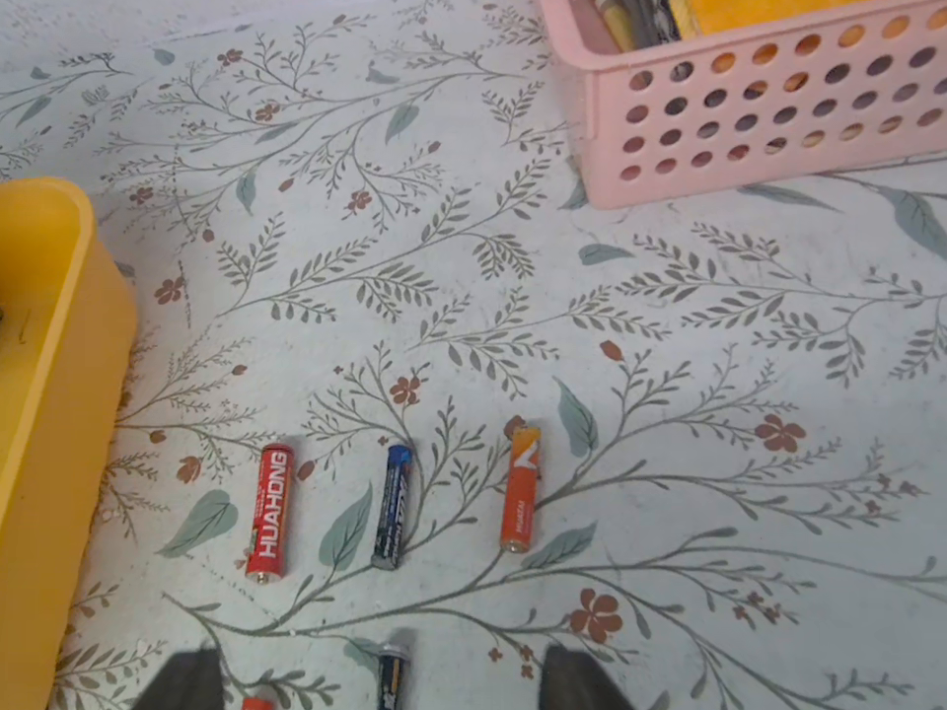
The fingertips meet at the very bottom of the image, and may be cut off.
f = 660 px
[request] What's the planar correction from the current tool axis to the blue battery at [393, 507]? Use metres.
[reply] The alignment correction needed for the blue battery at [393, 507] in the gripper frame is 0.004 m to the right and 0.079 m down.
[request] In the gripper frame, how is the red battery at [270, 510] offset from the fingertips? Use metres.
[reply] In gripper coordinates, the offset from the fingertips to the red battery at [270, 510] is 0.042 m to the left, 0.084 m down and 0.130 m forward.
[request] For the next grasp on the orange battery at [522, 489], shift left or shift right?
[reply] I'm going with right.
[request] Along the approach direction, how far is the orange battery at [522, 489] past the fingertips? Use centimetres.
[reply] About 12.3 cm along the axis.
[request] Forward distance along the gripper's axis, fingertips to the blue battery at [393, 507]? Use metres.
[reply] Around 0.126 m forward.
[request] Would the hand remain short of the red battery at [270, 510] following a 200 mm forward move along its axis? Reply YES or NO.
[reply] NO
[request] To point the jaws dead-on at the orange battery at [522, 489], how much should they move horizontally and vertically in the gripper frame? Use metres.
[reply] Move the gripper 0.050 m to the right and 0.069 m down.
